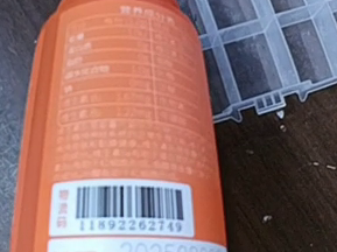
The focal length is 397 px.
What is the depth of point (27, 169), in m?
0.09
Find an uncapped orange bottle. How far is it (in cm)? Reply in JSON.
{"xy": [123, 176], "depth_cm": 7.3}
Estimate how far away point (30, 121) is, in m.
0.09
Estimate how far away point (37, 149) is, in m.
0.08
